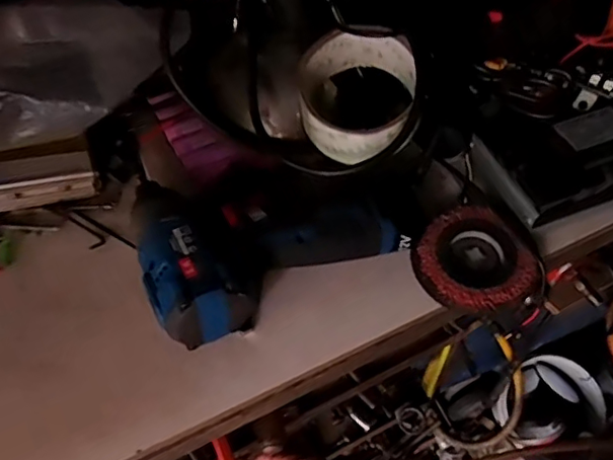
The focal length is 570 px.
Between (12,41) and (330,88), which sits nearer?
(12,41)

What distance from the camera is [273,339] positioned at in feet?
1.26

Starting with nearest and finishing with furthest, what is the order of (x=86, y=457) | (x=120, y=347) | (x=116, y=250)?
(x=86, y=457) < (x=120, y=347) < (x=116, y=250)

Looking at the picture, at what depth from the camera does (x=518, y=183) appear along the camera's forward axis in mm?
420

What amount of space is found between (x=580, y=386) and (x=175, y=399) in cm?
103.4

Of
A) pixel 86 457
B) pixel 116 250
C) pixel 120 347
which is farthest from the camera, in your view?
pixel 116 250

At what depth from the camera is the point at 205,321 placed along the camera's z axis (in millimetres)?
341

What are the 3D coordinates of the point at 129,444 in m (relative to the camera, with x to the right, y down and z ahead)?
(-0.105, 0.127, 0.342)

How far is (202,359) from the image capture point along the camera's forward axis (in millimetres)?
371

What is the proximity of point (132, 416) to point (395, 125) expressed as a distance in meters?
0.24

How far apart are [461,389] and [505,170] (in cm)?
89.4

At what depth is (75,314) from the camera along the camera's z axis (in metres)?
0.39

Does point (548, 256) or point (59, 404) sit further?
point (548, 256)

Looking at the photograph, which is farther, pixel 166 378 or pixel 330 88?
pixel 330 88

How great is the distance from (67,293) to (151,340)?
2.83 inches

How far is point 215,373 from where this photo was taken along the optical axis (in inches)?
14.49

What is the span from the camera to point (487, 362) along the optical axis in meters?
1.03

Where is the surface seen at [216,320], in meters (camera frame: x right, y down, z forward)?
(-0.054, 0.054, 0.343)

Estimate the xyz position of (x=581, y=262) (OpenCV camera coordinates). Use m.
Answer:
(0.287, 0.034, 0.591)

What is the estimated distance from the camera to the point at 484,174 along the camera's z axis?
0.45 metres

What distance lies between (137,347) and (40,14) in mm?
216

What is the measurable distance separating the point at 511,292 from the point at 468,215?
6.7 cm

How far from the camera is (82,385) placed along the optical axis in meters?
0.36
